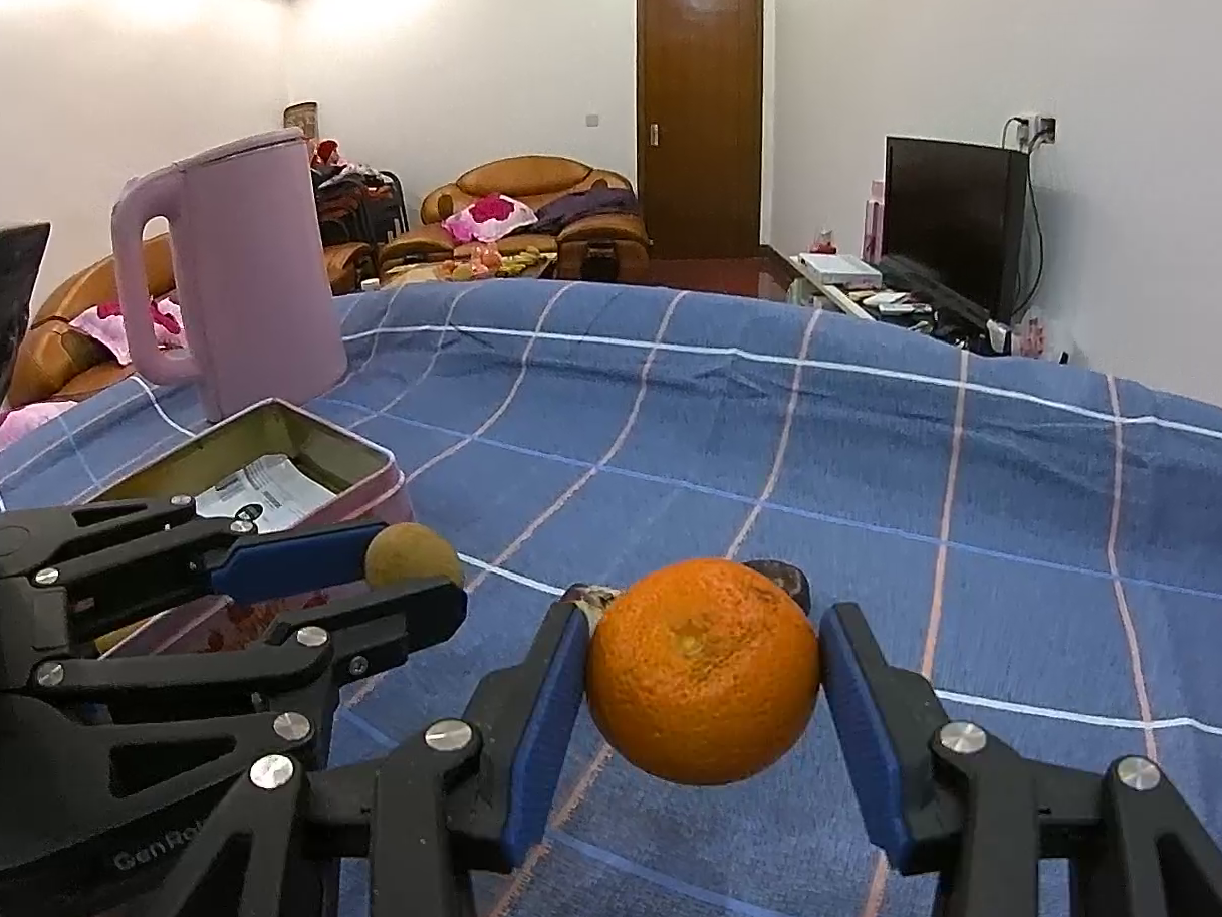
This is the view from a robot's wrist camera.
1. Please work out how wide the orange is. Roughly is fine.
4 cm wide.
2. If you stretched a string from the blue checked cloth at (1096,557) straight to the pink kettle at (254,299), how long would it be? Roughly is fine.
Estimated: 56 cm.
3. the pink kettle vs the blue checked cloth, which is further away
I think the pink kettle.
